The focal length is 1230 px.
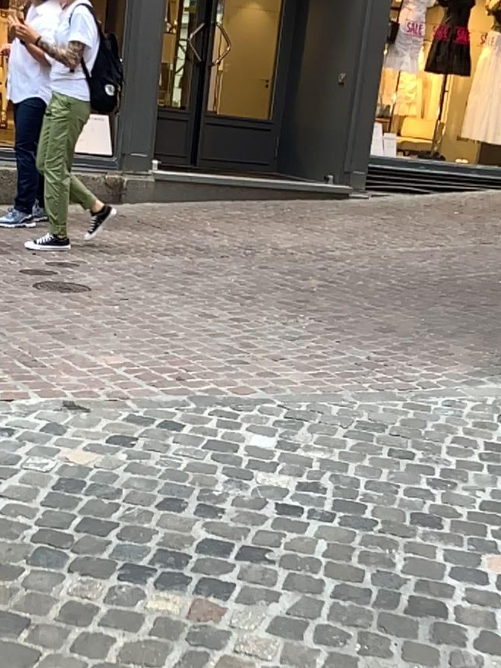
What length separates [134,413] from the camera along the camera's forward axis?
13.1ft

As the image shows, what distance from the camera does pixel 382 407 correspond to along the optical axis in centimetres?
426

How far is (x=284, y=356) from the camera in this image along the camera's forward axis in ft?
15.7

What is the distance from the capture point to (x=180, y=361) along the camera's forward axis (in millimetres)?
4615

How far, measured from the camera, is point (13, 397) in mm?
4038
